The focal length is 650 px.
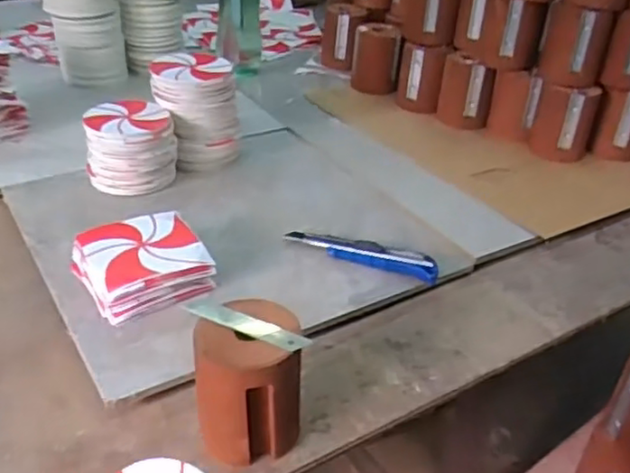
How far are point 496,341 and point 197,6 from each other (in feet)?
3.65

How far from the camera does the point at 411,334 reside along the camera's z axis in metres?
0.62

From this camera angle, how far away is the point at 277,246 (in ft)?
2.35

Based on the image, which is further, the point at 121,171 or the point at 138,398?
the point at 121,171

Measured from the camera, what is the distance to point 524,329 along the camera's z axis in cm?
64.4

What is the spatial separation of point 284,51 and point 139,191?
1.916ft

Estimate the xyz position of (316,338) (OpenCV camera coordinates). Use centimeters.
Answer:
(0.1, 9.6, 62.1)

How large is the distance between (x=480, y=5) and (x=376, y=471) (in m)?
0.83

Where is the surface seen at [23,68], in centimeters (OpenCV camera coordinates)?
(-47.6, -27.4, 106.7)

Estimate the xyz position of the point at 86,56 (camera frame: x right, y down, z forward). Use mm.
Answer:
(-360, -284, 1031)

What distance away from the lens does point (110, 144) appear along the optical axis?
0.76 meters

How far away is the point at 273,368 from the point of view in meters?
0.45

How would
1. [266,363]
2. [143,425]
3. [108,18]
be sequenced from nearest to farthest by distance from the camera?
[266,363] → [143,425] → [108,18]

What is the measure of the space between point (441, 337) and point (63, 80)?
76.3cm

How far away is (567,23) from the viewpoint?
2.906ft

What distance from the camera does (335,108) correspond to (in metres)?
1.05

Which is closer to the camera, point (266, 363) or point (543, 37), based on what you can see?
point (266, 363)

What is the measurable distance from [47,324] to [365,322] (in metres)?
0.30

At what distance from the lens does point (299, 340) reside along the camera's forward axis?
1.537 feet

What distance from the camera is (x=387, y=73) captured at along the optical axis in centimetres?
107.0

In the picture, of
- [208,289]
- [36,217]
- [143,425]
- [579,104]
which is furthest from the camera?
[579,104]

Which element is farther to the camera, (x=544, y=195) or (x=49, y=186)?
(x=544, y=195)

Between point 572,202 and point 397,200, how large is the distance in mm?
392
